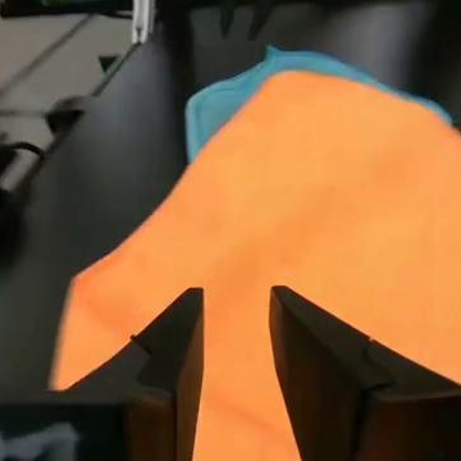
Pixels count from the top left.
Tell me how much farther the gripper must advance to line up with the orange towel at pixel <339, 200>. 14 cm
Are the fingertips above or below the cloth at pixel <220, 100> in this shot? Below
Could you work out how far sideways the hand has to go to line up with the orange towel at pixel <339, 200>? Right: 8 cm
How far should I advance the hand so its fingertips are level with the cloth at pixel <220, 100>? 24 cm
